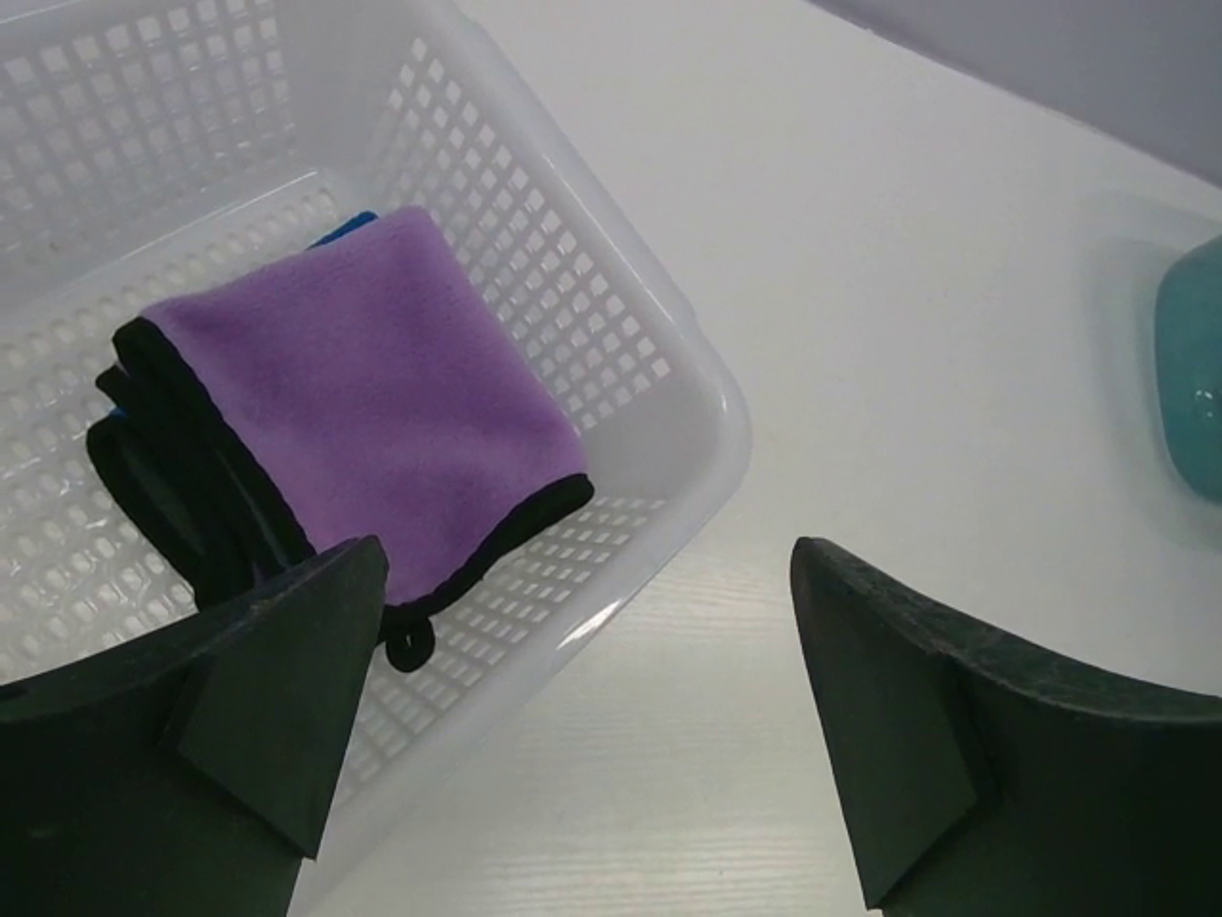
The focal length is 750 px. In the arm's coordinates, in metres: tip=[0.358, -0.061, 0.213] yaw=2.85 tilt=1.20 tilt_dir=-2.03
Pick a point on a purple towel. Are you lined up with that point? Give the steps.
Purple towel: pixel (350, 386)
Where the gripper would land if it went straight down: (449, 611)
Gap right in the picture ≈ -0.043 m
Gap up in the picture ≈ 0.084 m
Picture right, in the arm's axes = (cos(yaw), sin(yaw)) = (cos(2.85), sin(2.85)) = (-0.958, 0.287)
Picture up, in the arm's axes = (-sin(yaw), cos(yaw)) = (-0.287, -0.958)
Move = gap right × picture right + gap up × picture up = -0.043 × (-0.958, 0.287) + 0.084 × (-0.287, -0.958) = (0.017, -0.093) m
Target = tip + move = (0.358, -0.061) + (0.017, -0.093) = (0.375, -0.154) m
Distance to move = √(0.017² + (-0.093)²) = 0.095 m
Lined up (within 0.02 m)? 0.095 ≥ 0.02, so no
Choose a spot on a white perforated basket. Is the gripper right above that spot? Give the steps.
White perforated basket: pixel (188, 142)
Where the gripper would land if it went straight down: (449, 611)
Gap right in the picture ≈ -0.111 m
Gap up in the picture ≈ 0.180 m
Picture right, in the arm's axes = (cos(yaw), sin(yaw)) = (cos(2.85), sin(2.85)) = (-0.958, 0.287)
Picture up, in the arm's axes = (-sin(yaw), cos(yaw)) = (-0.287, -0.958)
Move = gap right × picture right + gap up × picture up = -0.111 × (-0.958, 0.287) + 0.180 × (-0.287, -0.958) = (0.055, -0.204) m
Target = tip + move = (0.358, -0.061) + (0.055, -0.204) = (0.413, -0.265) m
Distance to move = √(0.055² + (-0.204)²) = 0.211 m
Lined up (within 0.02 m)? 0.211 ≥ 0.02, so no
